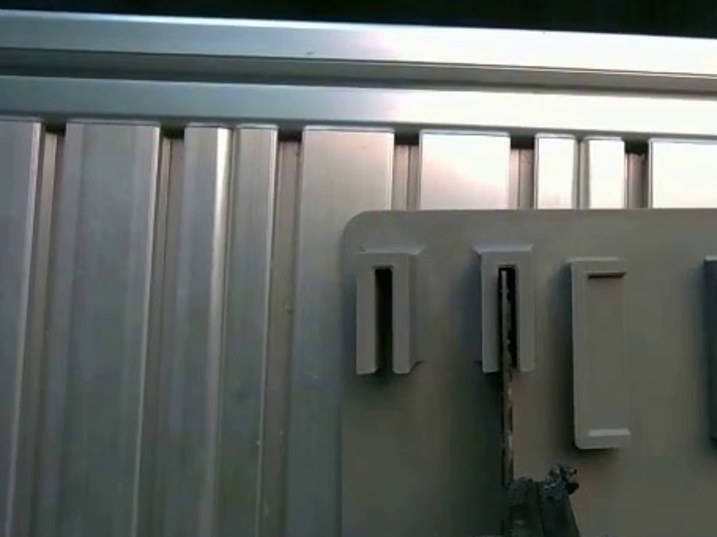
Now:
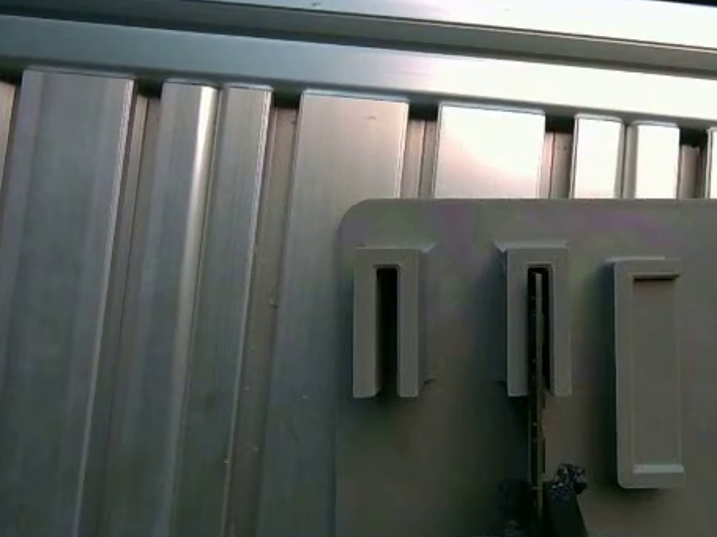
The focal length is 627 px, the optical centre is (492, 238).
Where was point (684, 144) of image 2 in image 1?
[630, 153]
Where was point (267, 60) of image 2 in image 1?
[272, 103]
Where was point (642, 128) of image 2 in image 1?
[592, 142]
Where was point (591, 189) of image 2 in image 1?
[552, 197]
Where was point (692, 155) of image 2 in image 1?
[638, 161]
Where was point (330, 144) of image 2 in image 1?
[329, 171]
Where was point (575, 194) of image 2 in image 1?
[539, 202]
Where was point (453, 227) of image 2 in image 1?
[437, 236]
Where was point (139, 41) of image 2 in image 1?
[162, 93]
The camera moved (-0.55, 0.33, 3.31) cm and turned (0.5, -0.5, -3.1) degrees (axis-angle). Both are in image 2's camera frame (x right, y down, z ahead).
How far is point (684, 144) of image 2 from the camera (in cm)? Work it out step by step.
Match in image 1: (630, 153)
Lens distortion: small
With the camera's turn undone = (630, 153) rotated by (-0.5, 0.5, 3.1) degrees = (640, 166)
Shift in x = 640 - 684 = -44 px
Pixels from centre = 640 - 492 = 148 px
Depth = (focal length * move right - pixels from centre * move ahead) / shift = (627 * (-0.55) - 148 * 3.31) / (-44) = (-344.85 - 489.88) / (-44) = -834.73 / (-44) = 19.0 cm
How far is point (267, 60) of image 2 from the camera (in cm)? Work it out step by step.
Match in image 1: (272, 103)
Lens distortion: small
With the camera's turn undone = (272, 103) rotated by (-0.5, 0.5, 3.1) degrees = (286, 98)
Shift in y = 98 - 60 = 38 px
Pixels from centre = 98 - 238 = -140 px
Depth = (focal length * move down - pixels from centre * move ahead) / shift = (627 * 0.33 - (-140) * 3.31) / 38 = (206.91 - (-463.4)) / 38 = 670.31 / 38 = 17.6 cm
